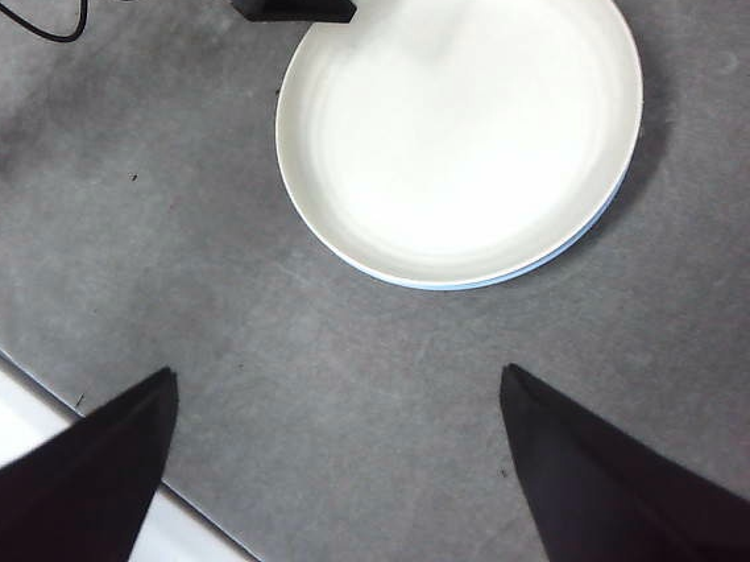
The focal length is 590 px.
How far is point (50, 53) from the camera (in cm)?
49.6
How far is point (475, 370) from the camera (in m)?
0.324
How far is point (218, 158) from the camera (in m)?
0.414
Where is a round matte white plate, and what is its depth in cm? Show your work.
Location: (458, 125)
Opposite edges: (277, 114), (639, 114)
Apparent size = 639 − 277 = 362 px
Physical size ≈ 21.1 cm
Distance = focal length × physical size ÷ apparent size = 590 × 21.1 ÷ 362 = 34.4 cm
